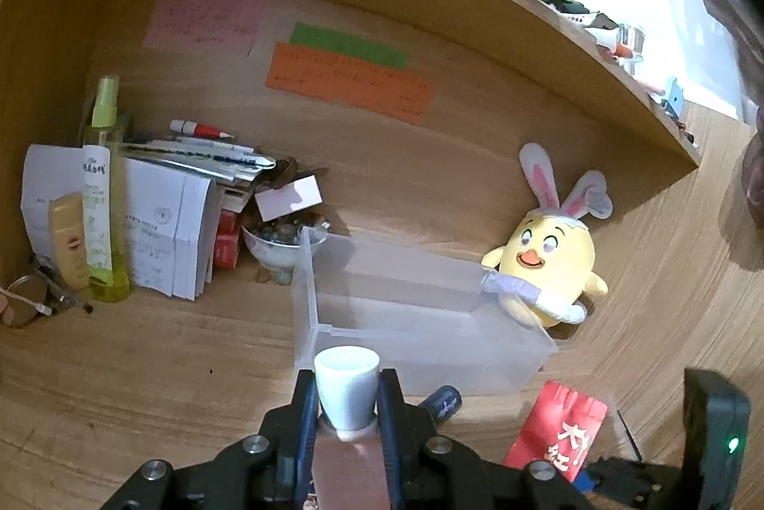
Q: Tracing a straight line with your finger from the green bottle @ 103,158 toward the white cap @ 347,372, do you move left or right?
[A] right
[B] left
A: A
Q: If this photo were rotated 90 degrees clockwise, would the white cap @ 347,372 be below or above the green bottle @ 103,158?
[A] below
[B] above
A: A
